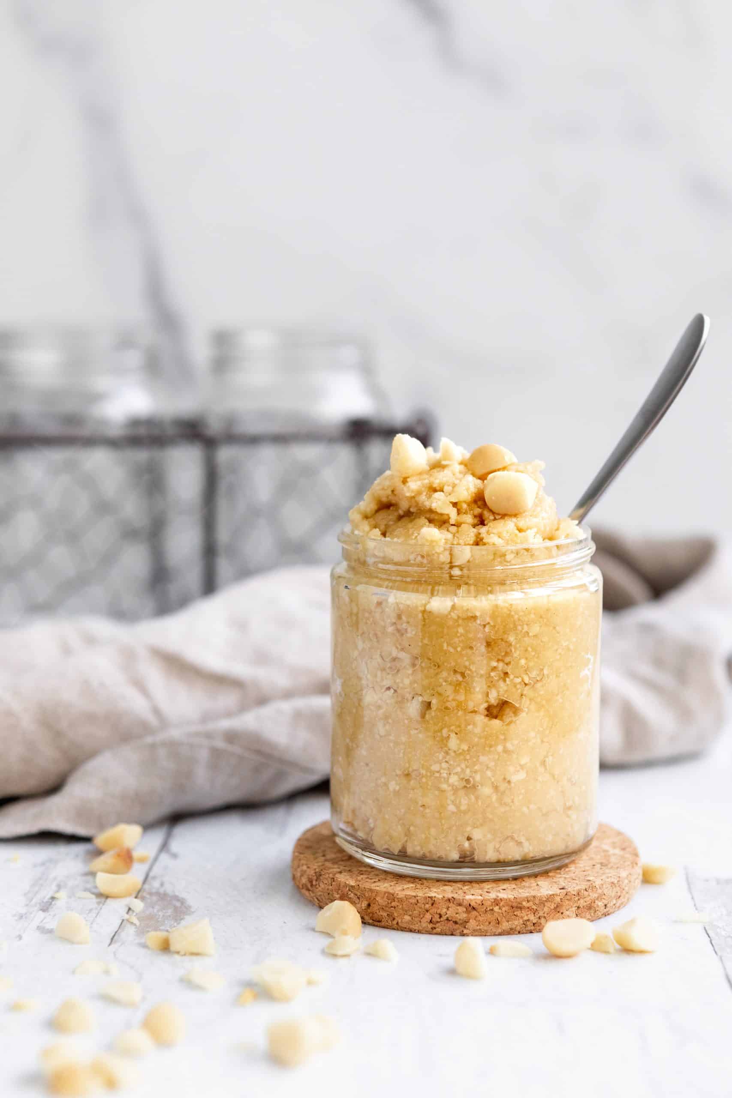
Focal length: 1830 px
**Question:** Which is of larger size, the nut butter in jar at column 463, row 673 or the mounded nut butter top?
**Answer:** The nut butter in jar wins.

**Question:** is the nut butter in jar at column 463, row 673 thinner than 3 cm across
**Answer:** no

**Question:** Please tell me the depth of the mounded nut butter top as seen from the camera.
**Answer:** About 50.2 cm from the camera.

**Question:** Actual length of the scattered nut fragment at column 301, row 1039, please.
**Answer:** Best guess, 1.7 cm.

